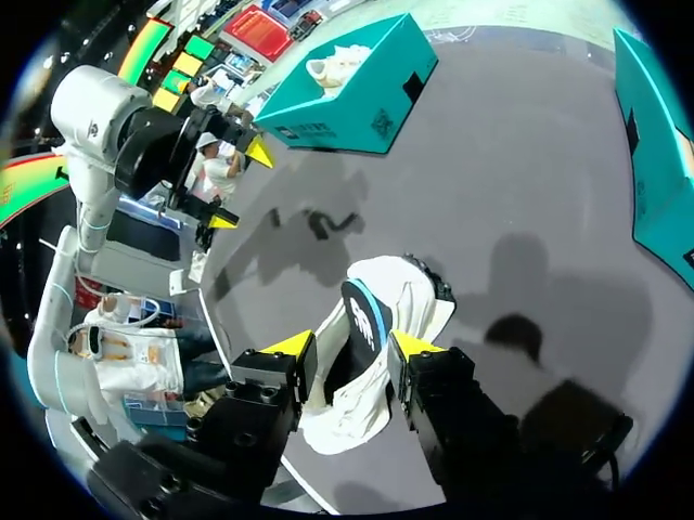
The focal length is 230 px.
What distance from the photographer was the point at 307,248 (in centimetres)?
42.0

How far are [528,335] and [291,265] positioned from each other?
0.402m

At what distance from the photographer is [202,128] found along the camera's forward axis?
0.553 ft

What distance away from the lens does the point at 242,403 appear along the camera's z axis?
0.063 meters

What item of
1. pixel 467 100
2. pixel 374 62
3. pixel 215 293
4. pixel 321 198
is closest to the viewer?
pixel 374 62

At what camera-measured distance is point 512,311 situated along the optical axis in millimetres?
193

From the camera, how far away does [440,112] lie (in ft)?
1.043

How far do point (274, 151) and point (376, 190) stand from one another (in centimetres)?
48.1

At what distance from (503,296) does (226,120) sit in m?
0.342

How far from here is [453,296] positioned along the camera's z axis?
241 mm

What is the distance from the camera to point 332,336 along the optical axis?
232mm

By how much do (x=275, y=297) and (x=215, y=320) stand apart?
0.376 m

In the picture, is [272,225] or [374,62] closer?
[374,62]

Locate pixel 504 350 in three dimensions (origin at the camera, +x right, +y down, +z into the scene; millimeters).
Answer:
(161, 106, 186)

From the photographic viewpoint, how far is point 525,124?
8.67 inches

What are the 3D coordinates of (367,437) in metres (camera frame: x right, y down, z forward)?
(0.020, 0.248, 0.228)

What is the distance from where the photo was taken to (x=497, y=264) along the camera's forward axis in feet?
0.713

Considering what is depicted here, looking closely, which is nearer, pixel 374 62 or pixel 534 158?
pixel 534 158

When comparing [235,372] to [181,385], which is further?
[181,385]

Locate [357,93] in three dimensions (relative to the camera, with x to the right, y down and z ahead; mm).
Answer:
(8, -224, 276)

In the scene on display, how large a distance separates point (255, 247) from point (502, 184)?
542mm

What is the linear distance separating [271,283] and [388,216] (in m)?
0.287

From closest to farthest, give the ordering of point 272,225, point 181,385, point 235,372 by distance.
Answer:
point 235,372, point 272,225, point 181,385
